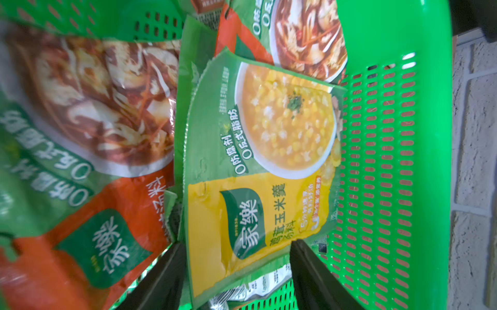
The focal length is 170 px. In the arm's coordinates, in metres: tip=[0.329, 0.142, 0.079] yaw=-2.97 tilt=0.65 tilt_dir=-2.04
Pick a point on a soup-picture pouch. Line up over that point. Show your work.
Soup-picture pouch: at (263, 152)
Where the gripper would land: (238, 247)
Error right in the picture ≈ 0.016 m
Error up in the picture ≈ 0.052 m
Picture right, in the arm's axes = (cos(yaw), sin(yaw)) = (cos(-2.97), sin(-2.97)) = (-0.985, -0.171)
Picture up, in the arm's axes = (-sin(yaw), cos(yaw)) = (0.171, -0.985)
Move = error right * picture right + error up * picture up = 0.016 * (-0.985, -0.171) + 0.052 * (0.171, -0.985) = (-0.007, -0.054) m
Target = tip + move = (0.329, 0.142) + (-0.007, -0.054) = (0.322, 0.088) m
Length of the move = sqrt((-0.007)^2 + (-0.054)^2) = 0.054 m
Already lined up (within 0.02 m)? 0.054 >= 0.02, so no
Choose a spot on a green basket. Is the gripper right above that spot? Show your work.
Green basket: at (387, 257)
Where the gripper would land: (238, 247)
Error right in the picture ≈ 0.138 m
Error up in the picture ≈ -0.030 m
Picture right, in the arm's axes = (cos(yaw), sin(yaw)) = (cos(-2.97), sin(-2.97)) = (-0.985, -0.171)
Picture up, in the arm's axes = (-sin(yaw), cos(yaw)) = (0.171, -0.985)
Move = error right * picture right + error up * picture up = 0.138 * (-0.985, -0.171) + (-0.030) * (0.171, -0.985) = (-0.141, 0.006) m
Target = tip + move = (0.329, 0.142) + (-0.141, 0.006) = (0.188, 0.148) m
Length of the move = sqrt((-0.141)^2 + 0.006^2) = 0.141 m
Lined up (within 0.02 m)? 0.141 >= 0.02, so no
